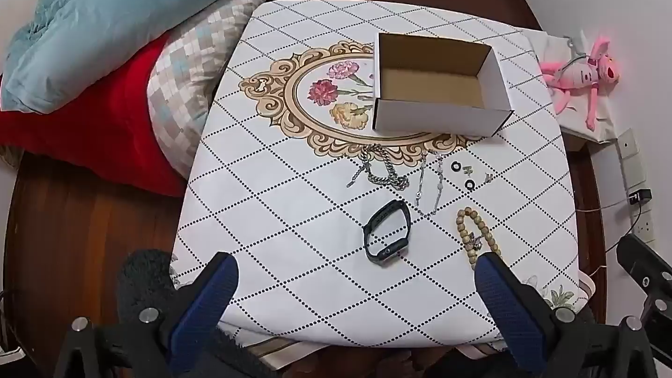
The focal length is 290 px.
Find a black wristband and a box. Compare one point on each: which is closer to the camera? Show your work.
Black wristband: at (389, 252), depth ≈ 30.6 cm
Box: at (434, 85), depth ≈ 41.1 cm
Compare the depths: 30.6 < 41.1
Closer: black wristband
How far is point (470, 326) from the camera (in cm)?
28.6
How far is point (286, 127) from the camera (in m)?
0.381
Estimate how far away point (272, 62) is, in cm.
42.7
